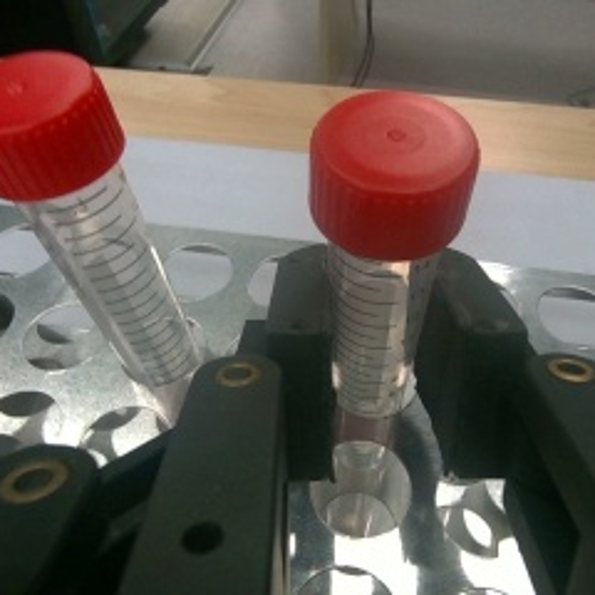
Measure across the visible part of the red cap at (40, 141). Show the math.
Real size ≈ 2.1 cm
Endpoints: (1, 62), (66, 193)
Apparent size = √((66 − 1)² + (193 − 62)²) = 146 px
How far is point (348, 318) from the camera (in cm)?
8.2
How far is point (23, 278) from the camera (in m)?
0.133
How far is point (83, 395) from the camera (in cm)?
11.3
